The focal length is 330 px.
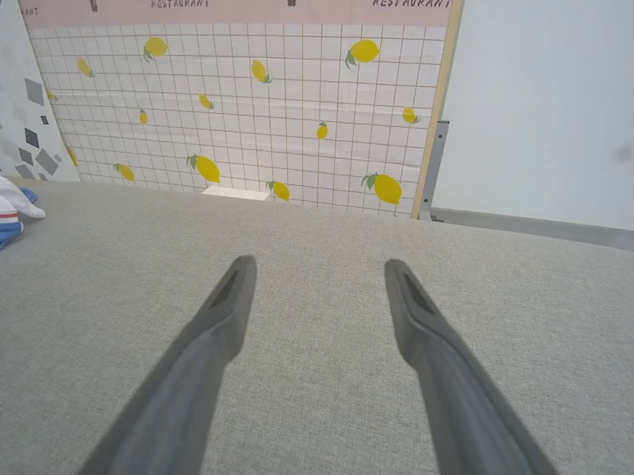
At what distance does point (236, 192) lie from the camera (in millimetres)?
1065

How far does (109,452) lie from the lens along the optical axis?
5.1 cm

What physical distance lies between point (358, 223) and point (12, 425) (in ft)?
1.286

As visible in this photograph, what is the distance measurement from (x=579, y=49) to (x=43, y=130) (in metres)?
1.703

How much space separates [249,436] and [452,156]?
101.9 centimetres

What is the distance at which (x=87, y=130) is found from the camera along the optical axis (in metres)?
1.095

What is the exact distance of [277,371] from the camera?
0.822ft

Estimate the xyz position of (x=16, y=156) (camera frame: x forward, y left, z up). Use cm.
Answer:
(124.0, 120.5, 32.8)

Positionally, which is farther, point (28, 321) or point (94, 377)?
point (28, 321)

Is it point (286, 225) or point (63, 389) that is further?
point (286, 225)

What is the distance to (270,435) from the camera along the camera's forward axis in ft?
0.701

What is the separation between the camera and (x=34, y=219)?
44.2 centimetres

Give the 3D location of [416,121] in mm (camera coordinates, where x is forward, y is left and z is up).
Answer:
(851, -260, 303)

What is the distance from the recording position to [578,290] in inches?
13.71

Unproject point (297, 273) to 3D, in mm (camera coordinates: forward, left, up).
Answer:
(348, 20, -39)

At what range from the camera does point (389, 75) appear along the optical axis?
0.813 metres

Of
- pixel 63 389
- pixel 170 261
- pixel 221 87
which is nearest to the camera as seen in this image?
pixel 63 389

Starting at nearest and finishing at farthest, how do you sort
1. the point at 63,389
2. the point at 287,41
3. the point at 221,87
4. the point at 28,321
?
the point at 63,389 → the point at 28,321 → the point at 287,41 → the point at 221,87

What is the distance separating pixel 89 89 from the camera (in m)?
1.013

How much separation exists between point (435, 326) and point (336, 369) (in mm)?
190

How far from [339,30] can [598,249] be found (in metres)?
0.706

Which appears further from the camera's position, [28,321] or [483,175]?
[483,175]

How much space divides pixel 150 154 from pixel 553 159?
127.4 centimetres
